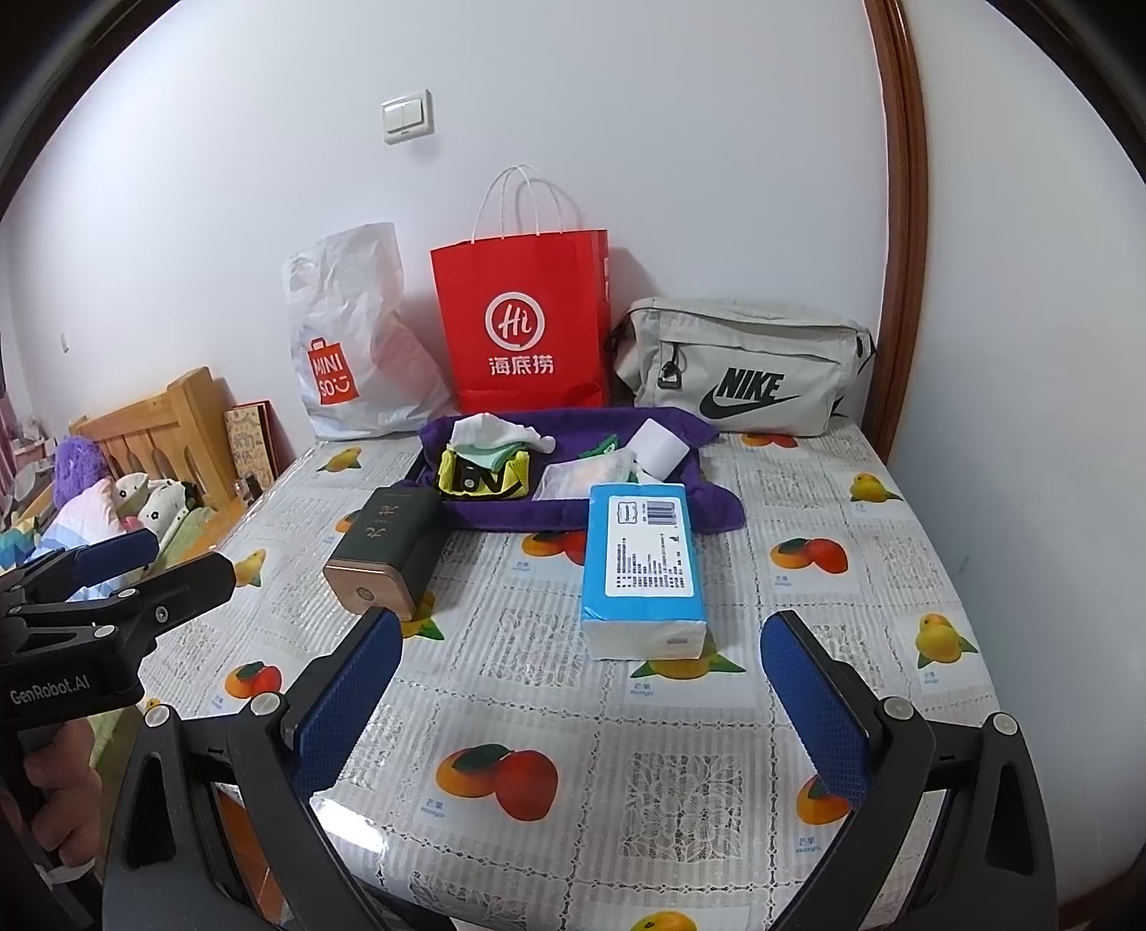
Is the blue tissue pack's width under 4.4 cm? Yes or no?

No.

depth from camera for the blue tissue pack
Reply in plain English.

By my estimate, the blue tissue pack is 32.8 cm from the camera.

narrower than 8 cm, the white roll? Yes or no?

Yes.

checking depth order, the dark green tin or the purple towel nearer the camera? Reply in plain English.

In the depth comparison of the dark green tin and the purple towel, the closer one is the dark green tin.

what depth is the yellow-black pouch at
Reply in plain English.

The camera is separated from the yellow-black pouch by 49.5 cm.

